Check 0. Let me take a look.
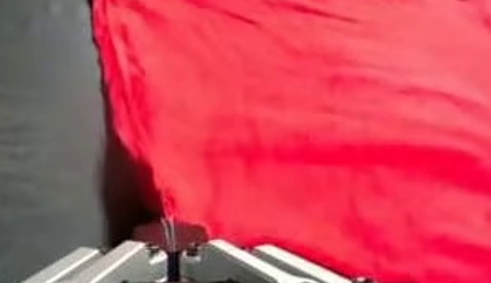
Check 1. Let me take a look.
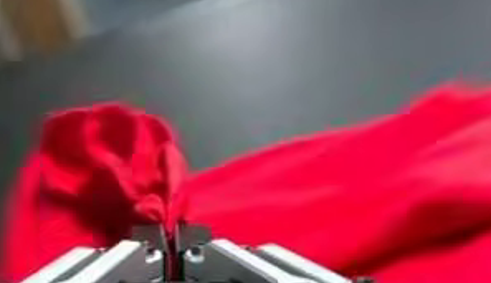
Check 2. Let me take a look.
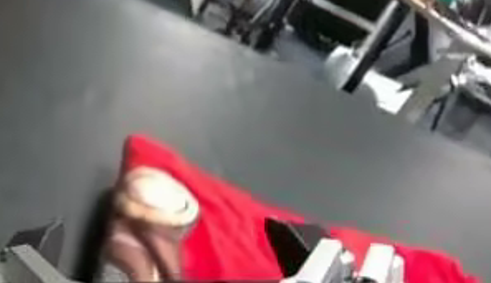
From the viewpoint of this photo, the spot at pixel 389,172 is 53.7 cm away.
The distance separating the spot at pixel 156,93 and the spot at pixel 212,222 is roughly 16.0 cm.
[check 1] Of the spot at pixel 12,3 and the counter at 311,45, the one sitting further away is the spot at pixel 12,3.
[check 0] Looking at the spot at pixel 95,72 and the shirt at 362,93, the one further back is the shirt at 362,93.
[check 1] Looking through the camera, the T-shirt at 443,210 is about 28.6 cm away.
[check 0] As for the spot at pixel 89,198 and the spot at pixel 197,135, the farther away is the spot at pixel 197,135.
